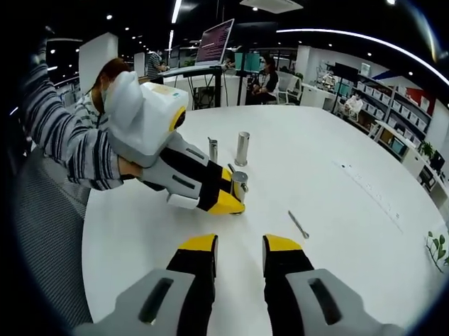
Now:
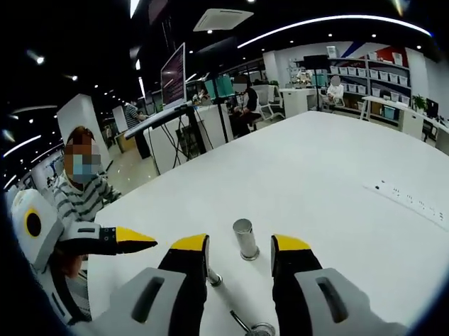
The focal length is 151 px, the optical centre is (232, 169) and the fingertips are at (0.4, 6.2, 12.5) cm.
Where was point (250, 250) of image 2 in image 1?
[242, 159]
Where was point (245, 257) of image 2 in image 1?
[237, 163]
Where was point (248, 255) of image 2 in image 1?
[240, 162]
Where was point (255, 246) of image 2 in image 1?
[245, 158]
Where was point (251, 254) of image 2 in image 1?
[242, 162]
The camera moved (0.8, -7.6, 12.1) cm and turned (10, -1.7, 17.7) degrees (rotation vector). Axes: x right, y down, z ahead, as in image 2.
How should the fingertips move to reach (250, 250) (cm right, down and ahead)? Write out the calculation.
Same point in image 1: (242, 159)
Lens distortion: too large to triangulate
Estimated depth: about 15.7 cm
Right of the camera: about 2.2 cm
Down from the camera: about 9.4 cm
Offset = (right, down, depth) - fingertips = (2.2, 9.4, 15.7) - (0.4, 6.2, 12.5) = (1.8, 3.2, 3.2) cm
Is that point where the fingertips would close? no
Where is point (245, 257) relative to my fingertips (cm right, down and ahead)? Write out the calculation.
Same point in image 1: (237, 163)
Lens distortion: too large to triangulate
Estimated depth: about 16.7 cm
Right of the camera: about 1.6 cm
Down from the camera: about 11.1 cm
Offset = (right, down, depth) - fingertips = (1.6, 11.1, 16.7) - (0.4, 6.2, 12.5) = (1.2, 4.9, 4.2) cm
Is that point where the fingertips would close? no
